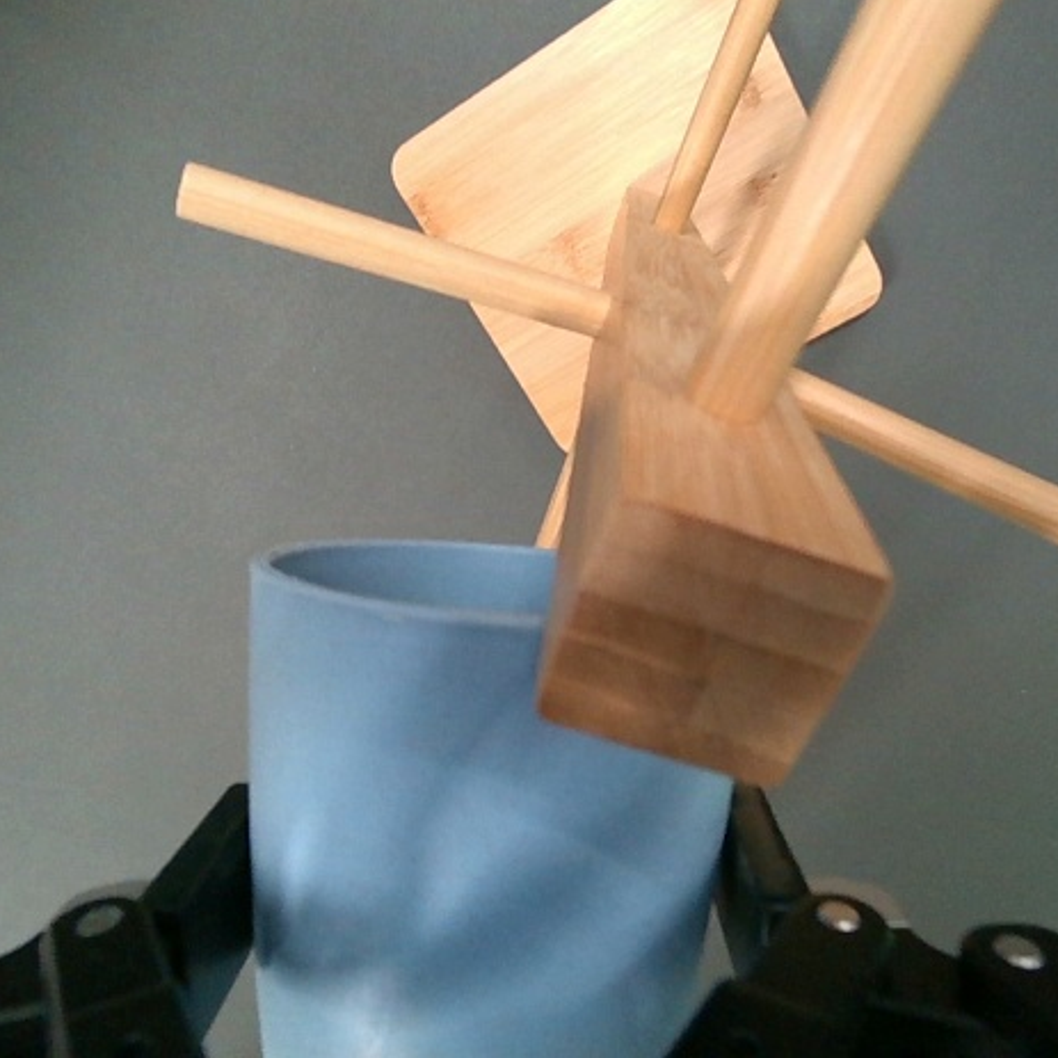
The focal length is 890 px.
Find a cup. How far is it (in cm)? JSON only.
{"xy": [485, 876], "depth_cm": 10.8}
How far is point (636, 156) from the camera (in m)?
0.37
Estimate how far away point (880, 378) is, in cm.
40.8
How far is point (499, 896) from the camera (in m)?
0.11
